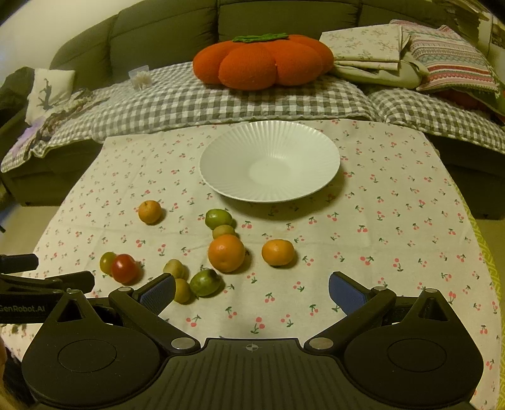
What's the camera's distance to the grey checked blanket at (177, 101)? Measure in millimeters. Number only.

503

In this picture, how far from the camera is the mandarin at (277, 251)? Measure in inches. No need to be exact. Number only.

10

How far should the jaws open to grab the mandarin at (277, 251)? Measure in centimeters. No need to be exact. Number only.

4

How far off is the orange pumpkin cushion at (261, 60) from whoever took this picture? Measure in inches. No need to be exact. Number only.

16

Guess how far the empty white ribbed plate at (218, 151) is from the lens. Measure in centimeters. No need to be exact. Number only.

38

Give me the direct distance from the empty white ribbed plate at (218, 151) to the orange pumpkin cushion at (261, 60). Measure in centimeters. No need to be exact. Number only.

24

